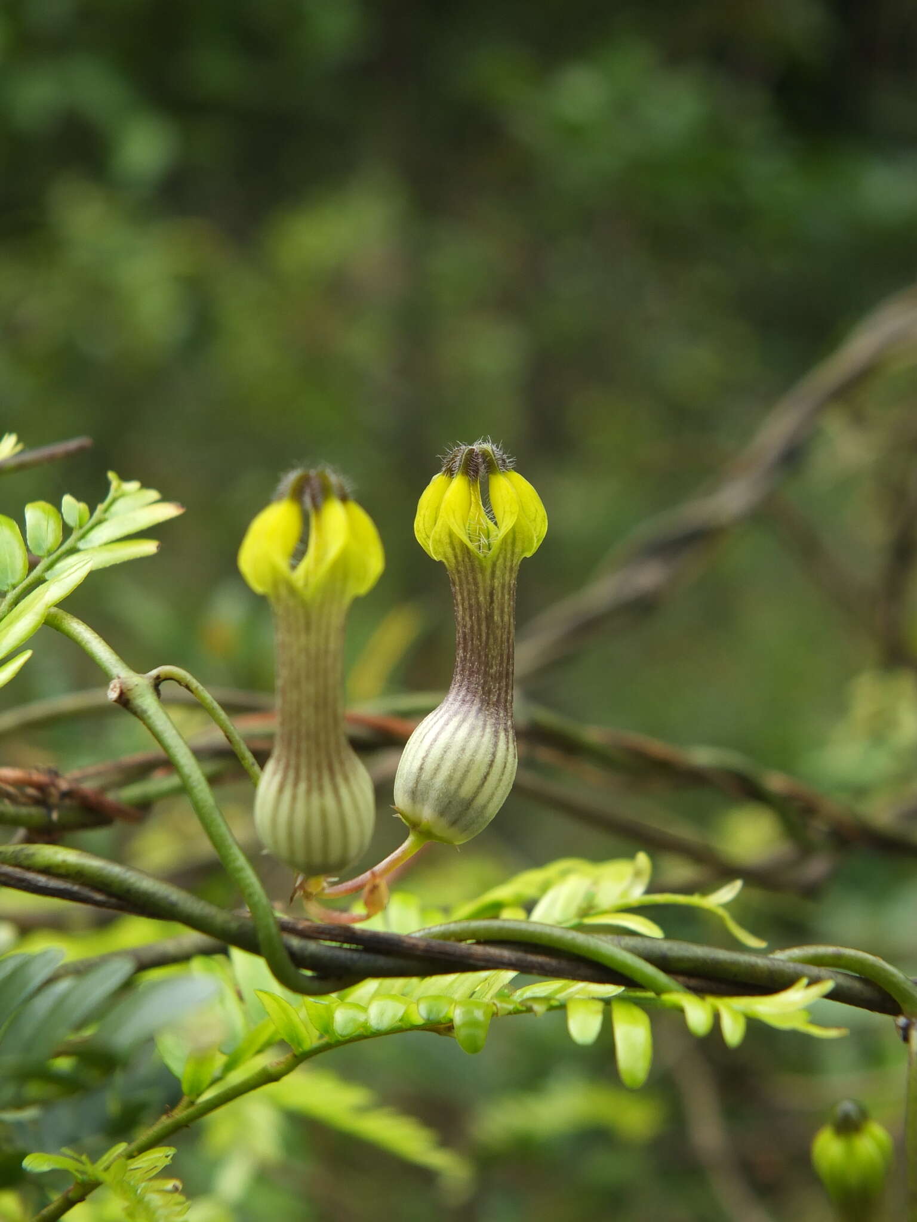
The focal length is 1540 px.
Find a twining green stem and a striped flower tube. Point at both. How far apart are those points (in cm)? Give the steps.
Twining green stem: at (192, 783), depth ≈ 11.9 cm
Striped flower tube: at (312, 671), depth ≈ 12.0 cm
Offset in the image plane ≈ 1.3 cm
Depth offset = 12.0 − 11.9 = 0.1 cm
Distance = √(offset in the image plane² + depth offset²) = √(1.3² + 0.1²) = 1.3 cm
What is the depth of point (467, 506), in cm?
13.0
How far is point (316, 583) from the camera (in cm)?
11.9
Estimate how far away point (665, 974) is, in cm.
12.7
